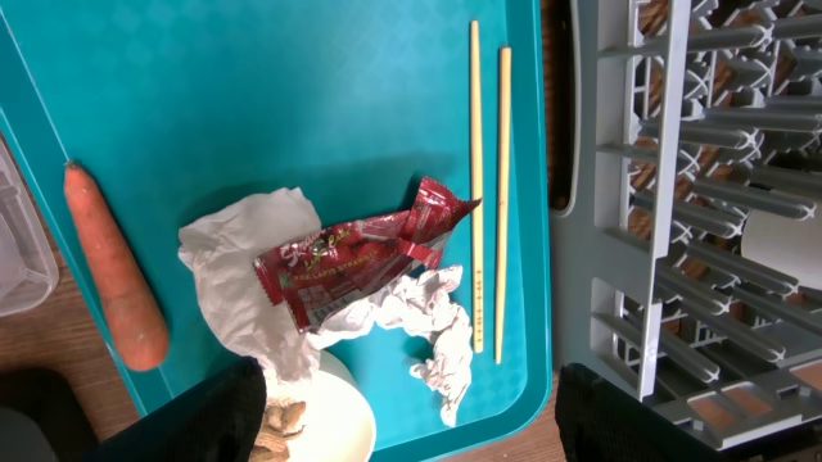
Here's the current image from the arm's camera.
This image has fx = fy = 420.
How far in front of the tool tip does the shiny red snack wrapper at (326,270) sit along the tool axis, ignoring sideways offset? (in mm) 145 mm
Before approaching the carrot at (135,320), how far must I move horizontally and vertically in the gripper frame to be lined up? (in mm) 164 mm left, 83 mm down
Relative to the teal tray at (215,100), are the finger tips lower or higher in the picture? lower
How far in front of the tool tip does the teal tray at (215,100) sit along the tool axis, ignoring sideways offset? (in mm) 179 mm
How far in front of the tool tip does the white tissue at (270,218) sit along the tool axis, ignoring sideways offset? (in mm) 162 mm
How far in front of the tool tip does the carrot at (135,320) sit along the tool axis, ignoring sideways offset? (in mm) 127 mm
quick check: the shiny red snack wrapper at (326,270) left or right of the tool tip left
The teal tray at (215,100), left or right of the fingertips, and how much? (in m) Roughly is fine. 0.11 m left
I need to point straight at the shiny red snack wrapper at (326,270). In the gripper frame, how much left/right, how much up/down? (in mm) 51 mm left, 59 mm down
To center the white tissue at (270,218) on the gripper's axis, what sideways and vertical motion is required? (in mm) 87 mm left, 33 mm down
